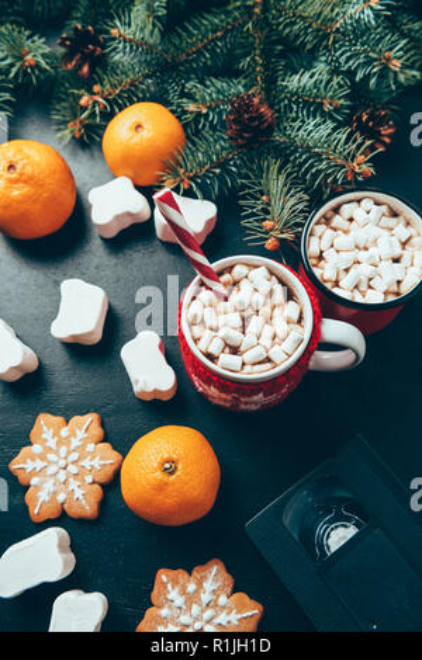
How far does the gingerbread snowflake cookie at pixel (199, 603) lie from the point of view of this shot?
55.1 cm

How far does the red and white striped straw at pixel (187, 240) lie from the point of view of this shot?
48.4 cm

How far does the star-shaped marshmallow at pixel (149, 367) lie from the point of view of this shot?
57.9 cm

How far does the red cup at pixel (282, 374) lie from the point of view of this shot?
49.8 cm

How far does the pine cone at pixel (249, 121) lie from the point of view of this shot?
54.8 cm

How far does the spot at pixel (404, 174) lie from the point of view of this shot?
61.6 cm

